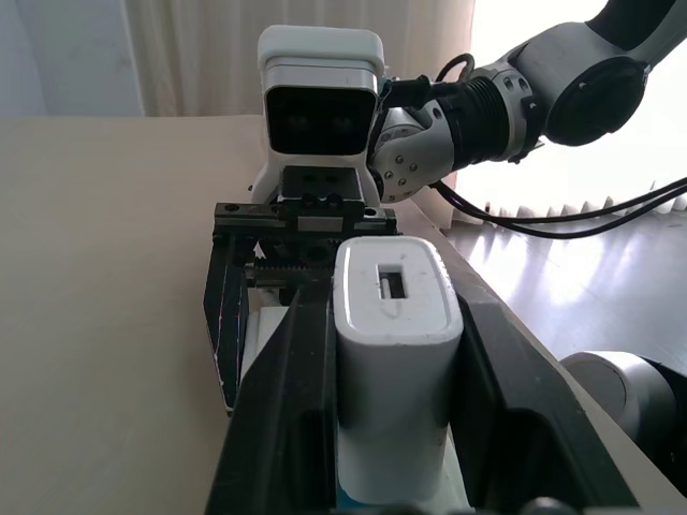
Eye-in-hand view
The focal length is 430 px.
**How much more depth does the spot at pixel <604, 53> have than the spot at pixel <364, 265>, in cm?**
15.8 centimeters

**farther from camera: the spot at pixel <252, 248> or the spot at pixel <297, 82>?**
the spot at pixel <252, 248>

**From the camera's point of view, is the spot at pixel <349, 166> or the spot at pixel <348, 366> farther away?**
the spot at pixel <349, 166>

**What's the z-distance of the spot at pixel <217, 243> from the camera, in cm?**
17.3 centimeters

**What is the Euclidean distance between the spot at pixel <604, 53> and the spot at pixel <348, 366>, in cm?**
27.2 centimeters

**Measure the straight-line distance from the spot at pixel <349, 166> to the spot at pixel <252, 248>. I need it in cm.**
5.6 centimeters

